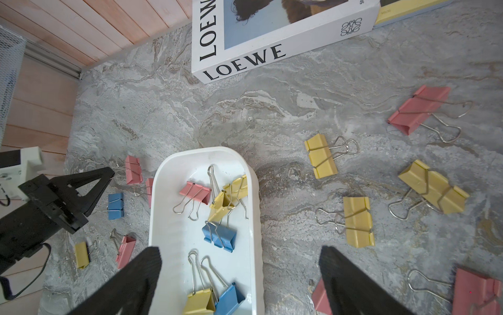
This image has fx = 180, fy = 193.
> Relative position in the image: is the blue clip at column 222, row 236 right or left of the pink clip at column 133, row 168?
right
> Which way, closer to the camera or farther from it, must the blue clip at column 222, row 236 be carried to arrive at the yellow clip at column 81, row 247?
farther
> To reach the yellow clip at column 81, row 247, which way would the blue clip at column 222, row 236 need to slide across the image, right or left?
left
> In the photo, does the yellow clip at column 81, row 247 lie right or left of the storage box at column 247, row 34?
left
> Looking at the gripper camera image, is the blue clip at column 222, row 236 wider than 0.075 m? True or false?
false
